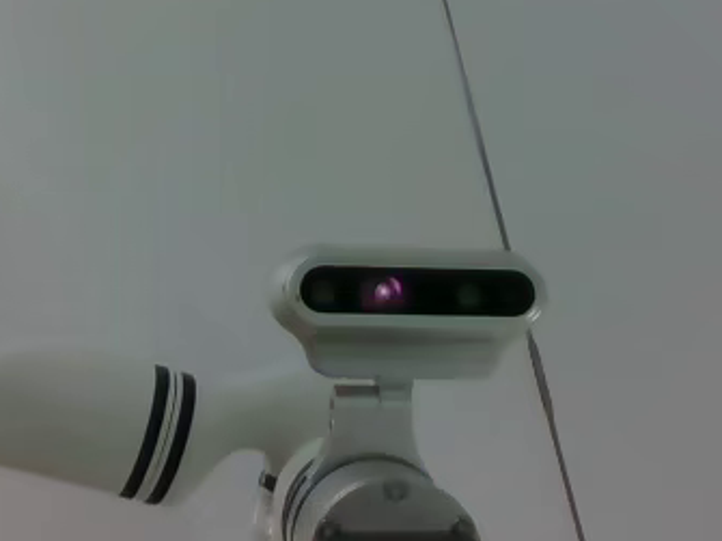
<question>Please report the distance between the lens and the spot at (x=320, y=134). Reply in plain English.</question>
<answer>Maybe 29.9 inches.</answer>
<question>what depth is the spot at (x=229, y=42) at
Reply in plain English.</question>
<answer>I'd estimate 29.8 inches.</answer>
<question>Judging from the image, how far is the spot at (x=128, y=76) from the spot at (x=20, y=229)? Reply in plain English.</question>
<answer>Roughly 4.4 inches.</answer>
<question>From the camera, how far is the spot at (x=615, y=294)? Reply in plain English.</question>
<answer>Close to 29.8 inches.</answer>
